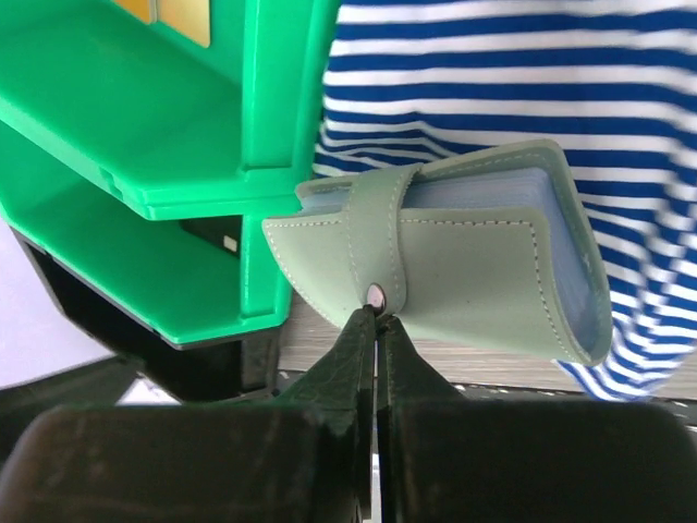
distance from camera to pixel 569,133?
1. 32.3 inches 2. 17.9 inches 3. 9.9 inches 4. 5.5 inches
4.
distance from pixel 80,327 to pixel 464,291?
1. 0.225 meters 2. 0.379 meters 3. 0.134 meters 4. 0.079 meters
2.
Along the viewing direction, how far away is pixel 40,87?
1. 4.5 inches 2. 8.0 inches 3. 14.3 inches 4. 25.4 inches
2.
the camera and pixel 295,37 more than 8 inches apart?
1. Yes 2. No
2.
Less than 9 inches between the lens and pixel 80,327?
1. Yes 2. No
2.
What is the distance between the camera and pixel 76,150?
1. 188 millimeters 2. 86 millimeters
1.
